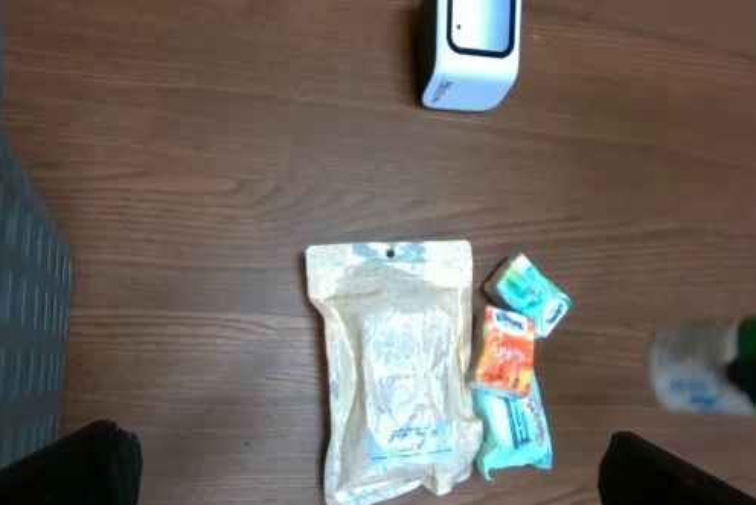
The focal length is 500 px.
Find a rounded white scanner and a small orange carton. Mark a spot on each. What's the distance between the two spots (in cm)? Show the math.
Rounded white scanner: at (470, 31), depth ≈ 46.7 cm
Small orange carton: at (506, 350), depth ≈ 44.3 cm
Offset across the image ≈ 29.9 cm
Depth offset = 46.7 - 44.3 = 2.4 cm
Straight-line distance = √(offset across the image² + depth offset²) = √(29.9² + 2.4²) = 30.0 cm
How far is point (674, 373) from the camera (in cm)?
34.7
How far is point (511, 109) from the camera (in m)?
0.550
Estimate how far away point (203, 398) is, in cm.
41.5
